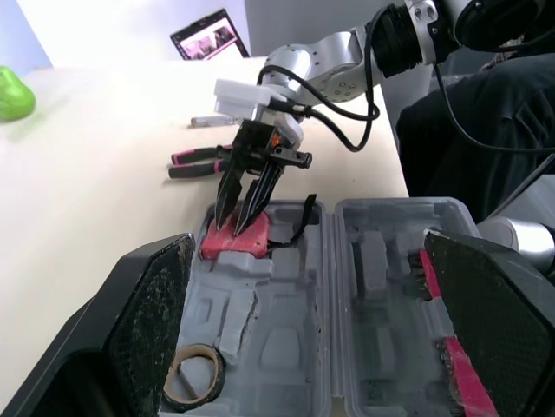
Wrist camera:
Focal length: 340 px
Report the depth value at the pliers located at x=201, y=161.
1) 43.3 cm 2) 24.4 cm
1) 43.3 cm
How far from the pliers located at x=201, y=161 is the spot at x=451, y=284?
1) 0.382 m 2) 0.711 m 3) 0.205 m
1) 0.382 m
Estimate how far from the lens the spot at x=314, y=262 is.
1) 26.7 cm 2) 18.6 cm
1) 26.7 cm
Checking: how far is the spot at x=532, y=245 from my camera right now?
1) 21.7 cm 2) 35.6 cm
2) 35.6 cm
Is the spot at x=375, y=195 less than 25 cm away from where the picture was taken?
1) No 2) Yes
1) No
